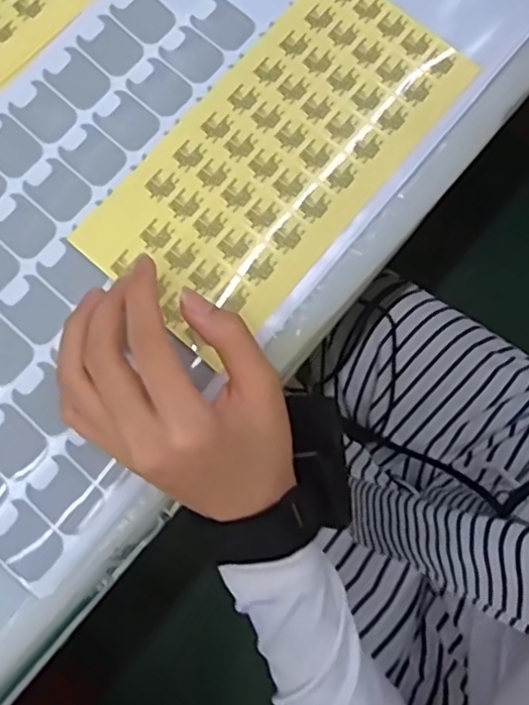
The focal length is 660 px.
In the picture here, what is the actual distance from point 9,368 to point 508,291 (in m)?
0.972

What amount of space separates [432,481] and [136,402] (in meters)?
0.362

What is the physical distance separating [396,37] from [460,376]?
31.5 cm

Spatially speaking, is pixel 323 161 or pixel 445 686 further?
pixel 445 686

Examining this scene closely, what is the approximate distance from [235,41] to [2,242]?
0.555 feet

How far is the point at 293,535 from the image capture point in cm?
31.3

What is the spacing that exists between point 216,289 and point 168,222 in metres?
0.044

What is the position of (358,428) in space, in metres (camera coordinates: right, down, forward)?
(0.085, 0.065, 0.609)

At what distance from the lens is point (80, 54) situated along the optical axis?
0.343 meters

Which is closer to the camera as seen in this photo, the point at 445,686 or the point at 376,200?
the point at 376,200

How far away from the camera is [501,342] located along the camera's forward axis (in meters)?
0.587

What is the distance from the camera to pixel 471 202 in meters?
1.082

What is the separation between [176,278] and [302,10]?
0.559ft

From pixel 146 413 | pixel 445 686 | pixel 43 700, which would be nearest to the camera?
pixel 146 413

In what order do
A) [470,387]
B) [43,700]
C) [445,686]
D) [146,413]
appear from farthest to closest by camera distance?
[43,700] → [470,387] → [445,686] → [146,413]

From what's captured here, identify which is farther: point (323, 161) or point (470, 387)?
point (470, 387)

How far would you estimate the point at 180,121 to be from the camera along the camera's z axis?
343 millimetres

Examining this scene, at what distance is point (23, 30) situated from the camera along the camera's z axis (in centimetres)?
34.2

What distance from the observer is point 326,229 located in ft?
1.110

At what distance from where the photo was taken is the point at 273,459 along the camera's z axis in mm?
307

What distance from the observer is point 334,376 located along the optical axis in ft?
1.984

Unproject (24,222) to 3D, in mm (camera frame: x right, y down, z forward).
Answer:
(-125, -69, 335)

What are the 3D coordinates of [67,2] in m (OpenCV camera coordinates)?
(-0.111, -0.197, 0.344)
